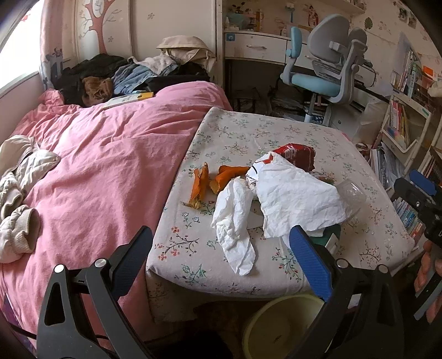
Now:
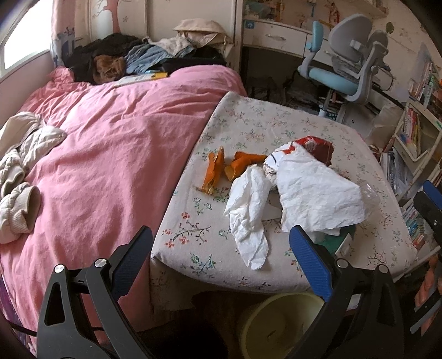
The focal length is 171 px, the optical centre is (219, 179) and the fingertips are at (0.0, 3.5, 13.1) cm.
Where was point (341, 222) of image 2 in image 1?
[321, 223]
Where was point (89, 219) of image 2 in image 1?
[87, 237]
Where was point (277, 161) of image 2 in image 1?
[258, 172]
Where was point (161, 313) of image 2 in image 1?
[163, 325]
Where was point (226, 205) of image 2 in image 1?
[213, 217]
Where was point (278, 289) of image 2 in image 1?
[270, 293]
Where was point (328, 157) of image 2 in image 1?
[310, 162]
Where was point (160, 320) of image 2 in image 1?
[162, 331]
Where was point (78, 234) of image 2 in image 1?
[77, 252]
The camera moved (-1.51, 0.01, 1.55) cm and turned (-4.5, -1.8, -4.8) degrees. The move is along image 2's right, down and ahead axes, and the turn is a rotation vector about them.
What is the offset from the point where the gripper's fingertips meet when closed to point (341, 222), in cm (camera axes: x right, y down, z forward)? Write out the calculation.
Match in image 1: (321, 223)
Lens distortion: too large to triangulate
Estimated depth ≈ 13.7 cm
Right of the camera ≈ 12.3 cm
Down from the camera ≈ 4.3 cm
From the fingertips = (right, down, depth) - fingertips = (12.3, 4.3, 13.7) - (0.0, 3.5, 13.1) = (12.3, 0.8, 0.6) cm
Between the fingers? no
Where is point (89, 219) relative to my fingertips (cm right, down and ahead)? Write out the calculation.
Match in image 1: (87, 237)
Lens distortion: too large to triangulate
Estimated depth ≈ 17.7 cm
Right of the camera ≈ -17.6 cm
Down from the camera ≈ 5.3 cm
From the fingertips = (right, down, depth) - fingertips = (-17.6, 5.3, 17.7) - (0.0, 3.5, 13.1) = (-17.6, 1.8, 4.6) cm
Between the fingers? no
